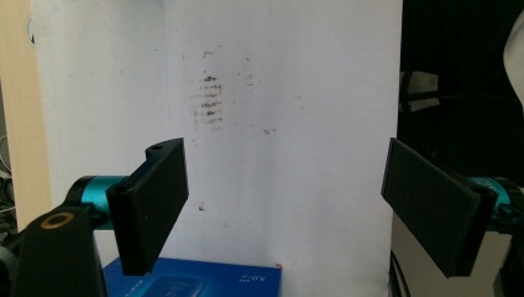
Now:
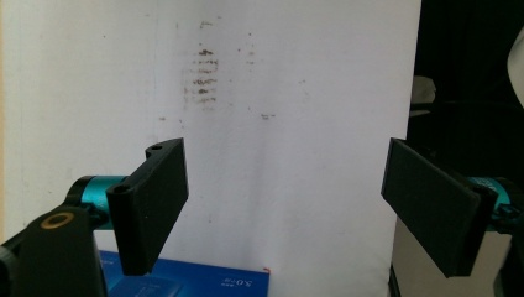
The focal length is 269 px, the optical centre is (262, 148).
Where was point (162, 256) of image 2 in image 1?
[185, 257]
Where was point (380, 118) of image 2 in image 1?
[371, 125]
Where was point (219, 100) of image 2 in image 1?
[225, 120]
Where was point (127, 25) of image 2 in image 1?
[141, 60]
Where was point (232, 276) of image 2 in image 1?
[249, 272]
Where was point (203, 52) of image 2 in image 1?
[207, 78]
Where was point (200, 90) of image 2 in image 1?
[208, 112]
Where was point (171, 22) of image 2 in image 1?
[177, 54]
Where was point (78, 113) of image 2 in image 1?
[106, 139]
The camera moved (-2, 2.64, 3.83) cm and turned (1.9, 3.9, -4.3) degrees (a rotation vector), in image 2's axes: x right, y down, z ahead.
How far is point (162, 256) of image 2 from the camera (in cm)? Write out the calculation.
In image 1: (185, 257)
Lens distortion: small
With the camera's turn undone = (185, 257) rotated by (-1.9, -3.9, 4.3) degrees = (155, 263)
Disparity in x = 155 - 162 = -7 px, too small to triangulate
Estimated depth ≈ 34.0 cm
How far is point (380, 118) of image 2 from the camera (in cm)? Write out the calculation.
In image 1: (371, 125)
Lens distortion: small
With the camera's turn undone = (371, 125) rotated by (-1.9, -3.9, 4.3) degrees = (351, 142)
Disparity in x = 351 - 380 = -29 px
Pixels from centre = 351 - 262 = 89 px
Depth = (focal length · move right - pixels from centre · move ahead) / disparity = (269 · (-2) - 89 · 3.83) / (-29) = (-538 - 340.87) / (-29) = -878.87 / (-29) = 30.3 cm
